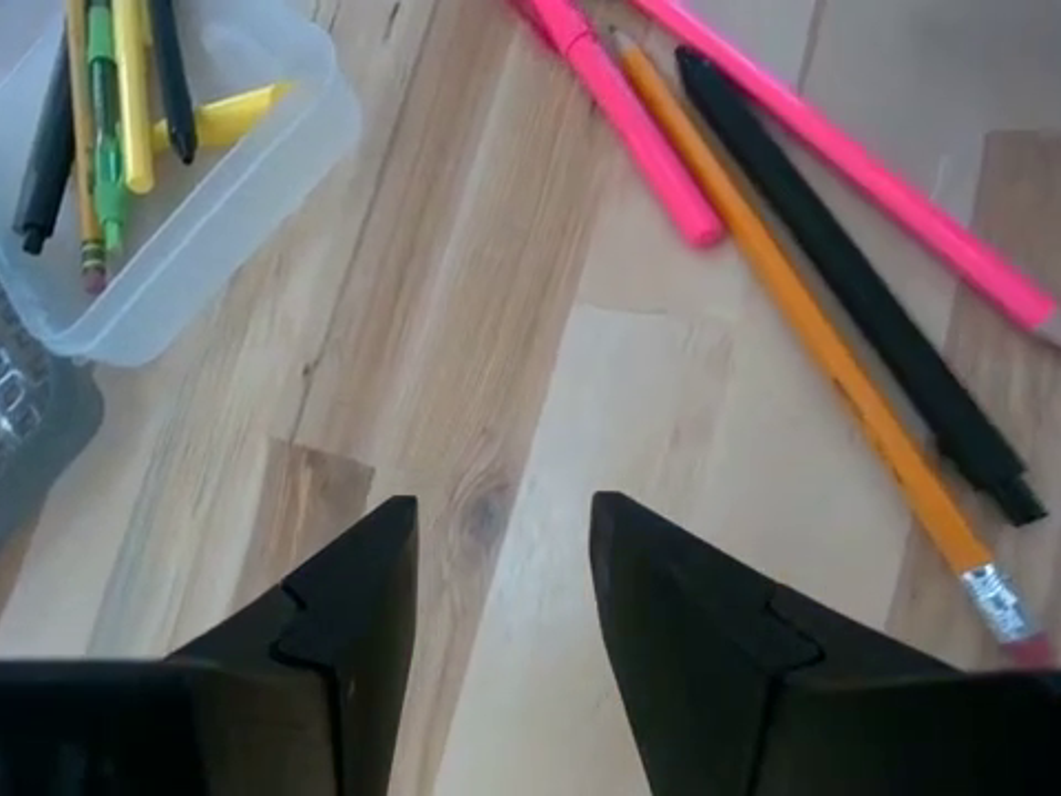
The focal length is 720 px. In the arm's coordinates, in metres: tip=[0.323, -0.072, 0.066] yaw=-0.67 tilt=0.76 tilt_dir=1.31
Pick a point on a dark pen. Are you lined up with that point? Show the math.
Dark pen: at (847, 275)
Where the gripper would land if it went straight down: (597, 578)
Offset right in the image ≈ 0.065 m
Offset up in the image ≈ 0.066 m
Image right, in the arm's axes = (cos(yaw), sin(yaw)) = (cos(-0.67), sin(-0.67)) = (0.784, -0.621)
Image up, in the arm's axes = (-sin(yaw), cos(yaw)) = (0.621, 0.784)
Move = offset right × image right + offset up × image up = 0.065 × (0.784, -0.621) + 0.066 × (0.621, 0.784) = (0.092, 0.011) m
Goal = tip + move = (0.323, -0.072) + (0.092, 0.011) = (0.415, -0.061) m
Length of the move = √(0.092² + 0.011²) = 0.093 m
Lined up (within 0.02 m)? 0.093 ≥ 0.02, so no
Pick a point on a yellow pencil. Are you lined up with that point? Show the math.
Yellow pencil: at (814, 354)
Where the gripper would land if it went straight down: (597, 578)
Offset right in the image ≈ 0.056 m
Offset up in the image ≈ 0.050 m
Image right, in the arm's axes = (cos(yaw), sin(yaw)) = (cos(-0.67), sin(-0.67)) = (0.784, -0.621)
Image up, in the arm's axes = (-sin(yaw), cos(yaw)) = (0.621, 0.784)
Move = offset right × image right + offset up × image up = 0.056 × (0.784, -0.621) + 0.050 × (0.621, 0.784) = (0.075, 0.004) m
Goal = tip + move = (0.323, -0.072) + (0.075, 0.004) = (0.398, -0.068) m
Length of the move = √(0.075² + 0.004²) = 0.075 m
Lined up (within 0.02 m)? 0.075 ≥ 0.02, so no
